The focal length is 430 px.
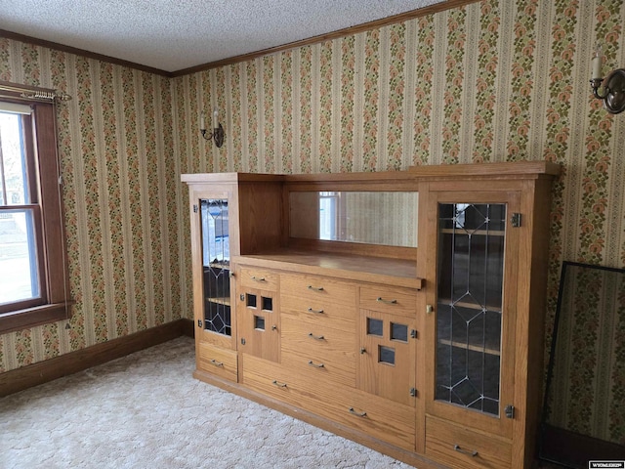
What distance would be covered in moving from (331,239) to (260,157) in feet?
3.20

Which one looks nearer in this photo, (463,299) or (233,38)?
(463,299)

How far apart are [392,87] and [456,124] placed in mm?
505

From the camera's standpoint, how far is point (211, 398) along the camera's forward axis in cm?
297

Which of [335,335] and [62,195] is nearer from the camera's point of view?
[335,335]

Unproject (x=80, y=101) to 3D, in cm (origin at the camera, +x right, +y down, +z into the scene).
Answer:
(-180, -104, 337)

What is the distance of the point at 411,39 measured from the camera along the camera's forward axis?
268 cm

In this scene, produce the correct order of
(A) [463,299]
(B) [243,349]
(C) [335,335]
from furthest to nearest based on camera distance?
(B) [243,349] → (C) [335,335] → (A) [463,299]

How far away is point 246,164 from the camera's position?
3.62 metres

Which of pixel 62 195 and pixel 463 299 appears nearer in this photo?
pixel 463 299

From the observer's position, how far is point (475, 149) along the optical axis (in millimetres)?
2500

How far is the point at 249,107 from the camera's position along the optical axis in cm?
354

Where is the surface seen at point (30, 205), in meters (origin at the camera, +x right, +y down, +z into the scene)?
(-2.04, -0.21, 3.14)

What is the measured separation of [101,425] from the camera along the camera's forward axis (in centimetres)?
264

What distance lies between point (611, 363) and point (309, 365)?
1609 mm

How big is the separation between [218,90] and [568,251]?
292 centimetres

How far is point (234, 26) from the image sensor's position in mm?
2855

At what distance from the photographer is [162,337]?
4.05 m

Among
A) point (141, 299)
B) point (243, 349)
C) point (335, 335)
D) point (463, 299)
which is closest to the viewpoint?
point (463, 299)

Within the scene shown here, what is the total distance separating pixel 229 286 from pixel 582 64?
2.43 meters

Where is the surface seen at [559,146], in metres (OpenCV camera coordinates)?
(1.27, -0.46, 2.24)

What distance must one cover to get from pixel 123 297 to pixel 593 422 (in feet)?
11.4

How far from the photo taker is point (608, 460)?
2.19 metres
